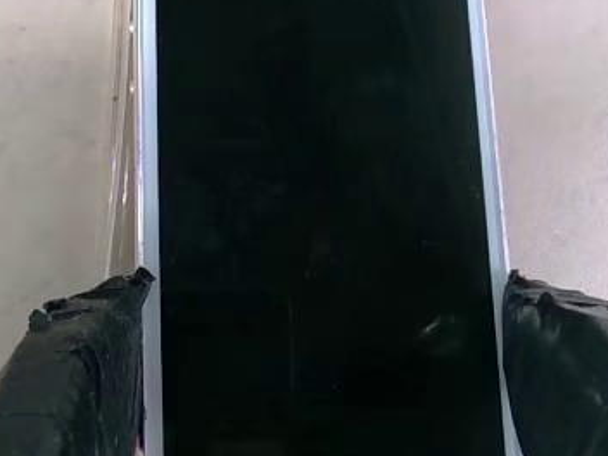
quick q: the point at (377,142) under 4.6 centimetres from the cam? No.
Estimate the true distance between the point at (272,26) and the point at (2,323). About 6 centimetres apart.
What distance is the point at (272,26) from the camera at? 11 centimetres.
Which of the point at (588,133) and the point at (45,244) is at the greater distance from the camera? The point at (588,133), I'd say.
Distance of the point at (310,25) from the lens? The depth is 11 centimetres.
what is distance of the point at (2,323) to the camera 10 centimetres from the camera.
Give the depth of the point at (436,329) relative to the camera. Depth: 10 centimetres.
